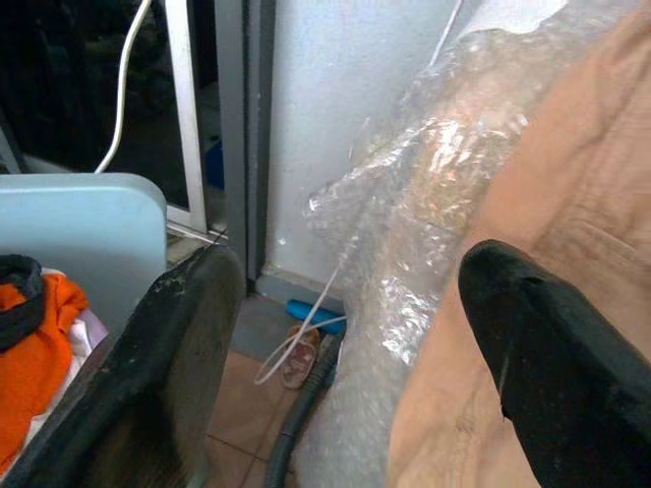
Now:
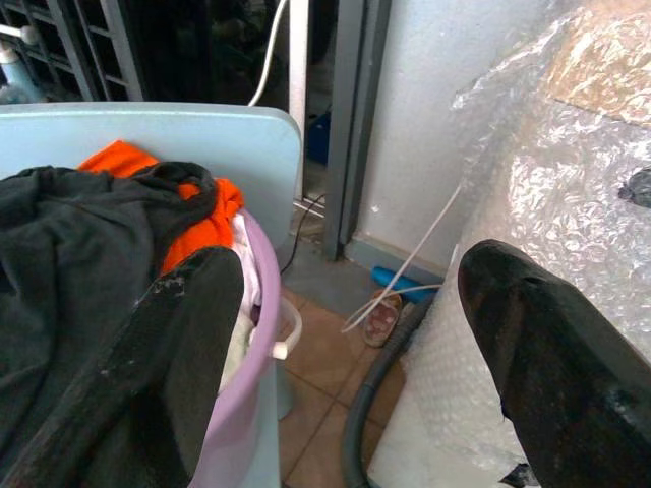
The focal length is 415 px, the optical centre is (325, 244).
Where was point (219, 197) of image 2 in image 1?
[49, 303]
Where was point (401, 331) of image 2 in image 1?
[319, 369]
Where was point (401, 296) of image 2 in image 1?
[318, 330]
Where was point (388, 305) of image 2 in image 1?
[304, 343]
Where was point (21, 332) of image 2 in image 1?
out of view
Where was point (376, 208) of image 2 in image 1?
[283, 241]
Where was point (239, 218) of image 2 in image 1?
[79, 324]
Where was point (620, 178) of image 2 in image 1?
hidden
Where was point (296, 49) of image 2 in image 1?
[180, 77]
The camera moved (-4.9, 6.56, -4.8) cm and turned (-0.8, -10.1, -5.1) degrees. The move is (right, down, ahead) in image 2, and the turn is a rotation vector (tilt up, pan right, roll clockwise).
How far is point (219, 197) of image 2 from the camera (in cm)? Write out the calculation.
Same point in image 1: (49, 303)
Lens distortion: small
With the camera's turn undone = (49, 303) rotated by (0.8, 10.1, 5.1) degrees = (141, 273)
Parallax in x = 141 − 219 = -78 px
Pixels from centre = 141 − 325 = -184 px
Depth = (focal length × move right − pixels from centre × move ahead) ÷ parallax = (415 × (-4.9) − (-184) × (-4.8)) ÷ (-78) = (-2033.5 − 883.2) ÷ (-78) = -2916.7 ÷ (-78) = 37.4 cm
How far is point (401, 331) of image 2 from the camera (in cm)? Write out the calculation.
Same point in image 1: (319, 369)
Lens distortion: small
With the camera's turn undone = (319, 369) rotated by (0.8, 10.1, 5.1) degrees = (382, 366)
Parallax in y = 366 − 331 = 35 px
Pixels from centre = 366 − 244 = 122 px
Depth = (focal length × move down − pixels from centre × move ahead) ÷ parallax = (415 × 6.56 − 122 × (-4.8)) ÷ 35 = (2722.4 − (-585.6)) ÷ 35 = 3308 ÷ 35 = 94.5 cm
